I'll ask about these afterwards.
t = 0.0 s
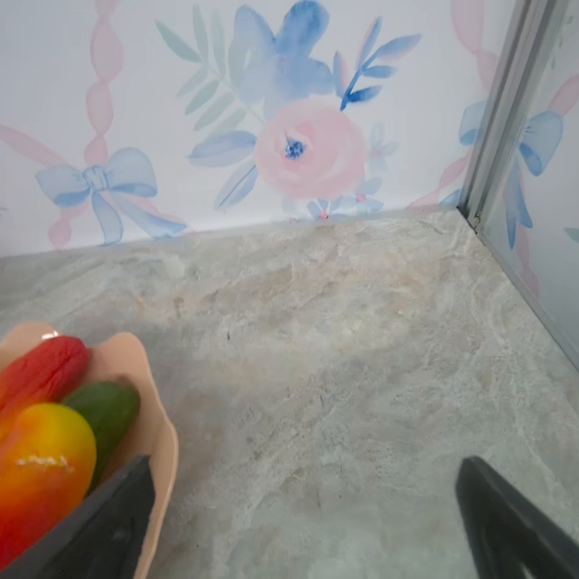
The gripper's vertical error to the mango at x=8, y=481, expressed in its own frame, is 4.5 centimetres down.
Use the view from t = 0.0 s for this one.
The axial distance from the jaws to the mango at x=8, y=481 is 2.8 centimetres.
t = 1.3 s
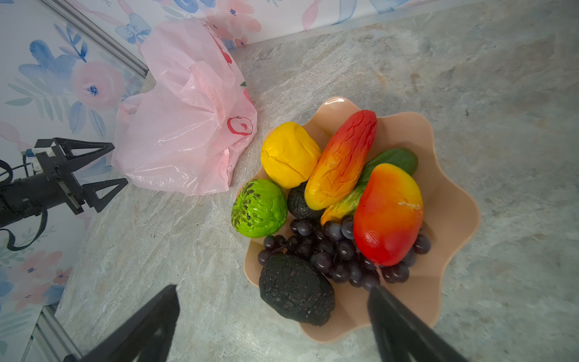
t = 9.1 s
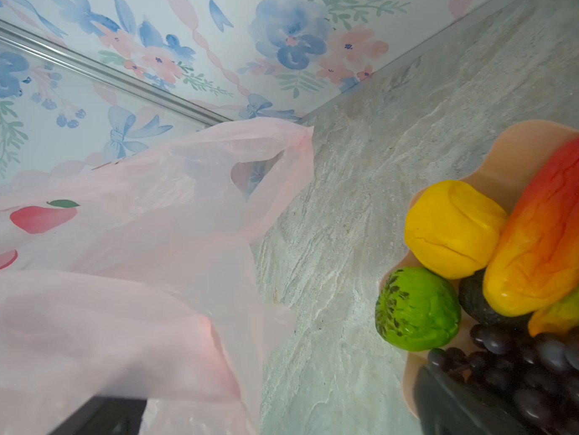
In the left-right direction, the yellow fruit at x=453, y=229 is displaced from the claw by 13.0 centimetres to the right.
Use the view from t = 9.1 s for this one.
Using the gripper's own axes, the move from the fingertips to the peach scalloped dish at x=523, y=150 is 18.9 centimetres to the right, 3.3 centimetres up and 16.3 centimetres forward.
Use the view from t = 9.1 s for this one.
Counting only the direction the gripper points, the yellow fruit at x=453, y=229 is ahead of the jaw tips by 13.2 centimetres.
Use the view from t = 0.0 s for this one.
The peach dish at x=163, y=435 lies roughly 14.2 centimetres from the fingertips.
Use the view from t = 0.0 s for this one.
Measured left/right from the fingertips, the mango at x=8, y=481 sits 13.2 centimetres to the left.
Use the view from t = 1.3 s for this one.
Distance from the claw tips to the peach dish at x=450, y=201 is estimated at 19.0 centimetres.
